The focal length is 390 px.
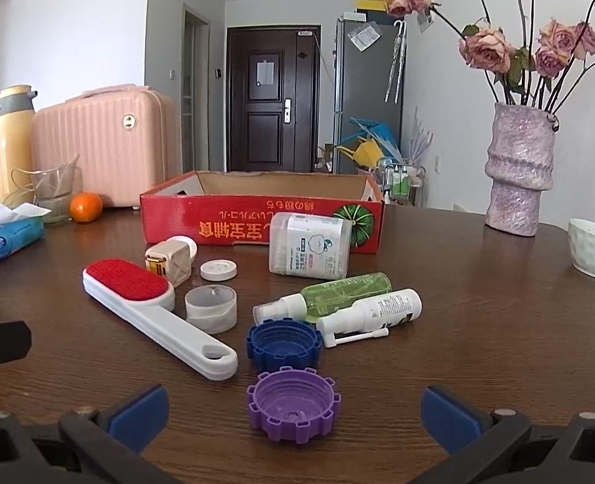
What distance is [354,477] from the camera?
17.5cm

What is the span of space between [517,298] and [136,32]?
10.149 ft

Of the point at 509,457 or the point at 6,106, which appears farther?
the point at 6,106

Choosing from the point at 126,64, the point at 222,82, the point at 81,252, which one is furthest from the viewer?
the point at 222,82

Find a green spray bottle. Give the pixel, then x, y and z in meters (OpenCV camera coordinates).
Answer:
(337,297), at (0.033, 0.047, 0.324)

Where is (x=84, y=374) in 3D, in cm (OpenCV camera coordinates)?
(-16.0, 9.4, 24.7)

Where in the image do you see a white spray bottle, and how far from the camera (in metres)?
(373, 313), 0.304 metres

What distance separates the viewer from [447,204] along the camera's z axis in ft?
5.744

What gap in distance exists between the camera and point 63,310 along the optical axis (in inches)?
13.30

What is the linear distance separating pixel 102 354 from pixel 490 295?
0.392m

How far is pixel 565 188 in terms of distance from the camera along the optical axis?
75.4cm

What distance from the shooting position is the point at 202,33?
3841mm

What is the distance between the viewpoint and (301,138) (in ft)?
15.785

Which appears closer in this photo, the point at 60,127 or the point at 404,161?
the point at 60,127

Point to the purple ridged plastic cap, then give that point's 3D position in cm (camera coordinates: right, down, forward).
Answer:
(293, 404), at (-0.2, 9.5, 21.4)

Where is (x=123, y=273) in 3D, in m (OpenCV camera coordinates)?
(-0.170, 0.027, 0.353)

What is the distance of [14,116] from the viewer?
0.677 metres

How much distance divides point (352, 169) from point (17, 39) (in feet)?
10.828

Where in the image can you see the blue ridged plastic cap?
[284,343]

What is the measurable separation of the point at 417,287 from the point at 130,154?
563 millimetres

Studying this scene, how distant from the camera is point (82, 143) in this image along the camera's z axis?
667mm
